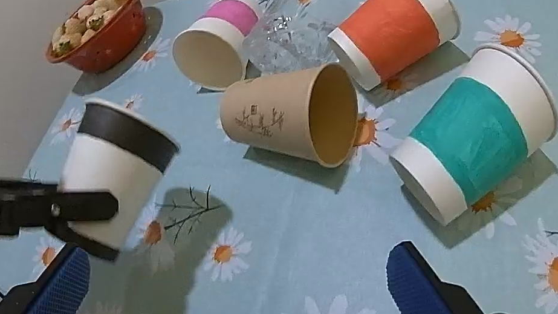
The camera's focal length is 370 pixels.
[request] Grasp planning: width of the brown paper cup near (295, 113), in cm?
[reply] 5.6 cm
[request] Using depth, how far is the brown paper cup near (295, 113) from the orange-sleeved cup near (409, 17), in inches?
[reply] 4.5 in
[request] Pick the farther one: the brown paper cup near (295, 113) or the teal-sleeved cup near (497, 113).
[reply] the brown paper cup
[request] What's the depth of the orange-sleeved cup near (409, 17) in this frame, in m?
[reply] 0.234 m
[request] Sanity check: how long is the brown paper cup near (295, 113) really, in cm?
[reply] 9.9 cm
